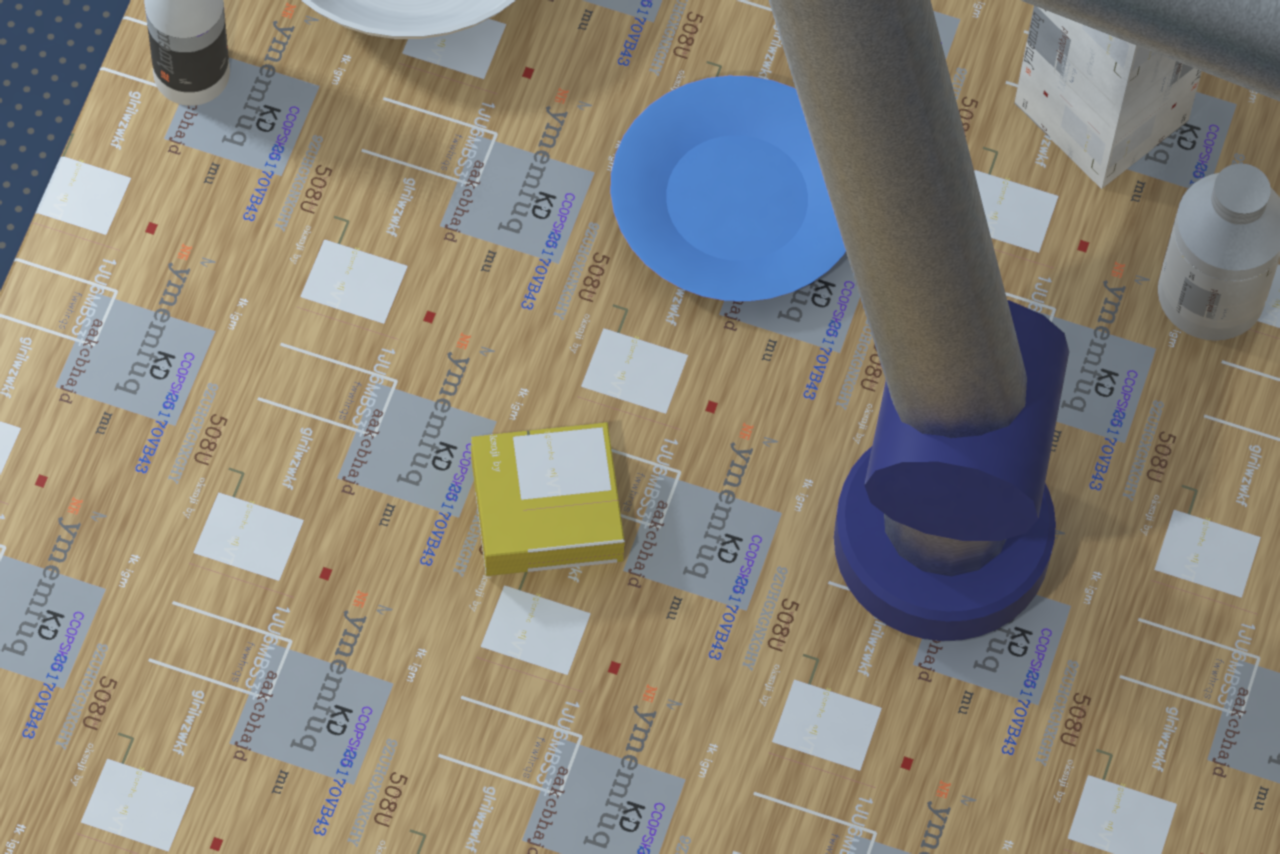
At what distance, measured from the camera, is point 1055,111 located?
2.731 metres

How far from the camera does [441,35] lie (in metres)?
2.728

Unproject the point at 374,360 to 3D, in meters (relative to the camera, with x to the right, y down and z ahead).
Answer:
(-0.145, -0.036, 2.688)

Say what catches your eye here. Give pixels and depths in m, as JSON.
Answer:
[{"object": "bottle", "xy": [1222, 254], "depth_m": 2.628}, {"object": "box", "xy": [547, 499], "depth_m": 2.625}]

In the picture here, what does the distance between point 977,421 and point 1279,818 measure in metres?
0.306

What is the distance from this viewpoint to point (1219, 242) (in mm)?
2626

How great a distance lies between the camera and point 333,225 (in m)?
2.723

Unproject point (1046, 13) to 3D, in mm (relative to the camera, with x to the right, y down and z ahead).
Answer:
(220, -224, 2664)

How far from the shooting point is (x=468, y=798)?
258.0 centimetres

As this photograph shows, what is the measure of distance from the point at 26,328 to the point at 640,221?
1.123 ft

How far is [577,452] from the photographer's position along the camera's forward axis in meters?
2.637

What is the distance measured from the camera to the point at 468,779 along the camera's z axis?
2584mm

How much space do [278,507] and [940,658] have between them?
0.365m

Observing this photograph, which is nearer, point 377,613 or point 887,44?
point 887,44

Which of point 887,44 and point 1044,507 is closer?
point 887,44

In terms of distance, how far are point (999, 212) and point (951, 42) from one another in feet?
0.365

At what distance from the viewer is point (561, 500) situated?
2.625 metres
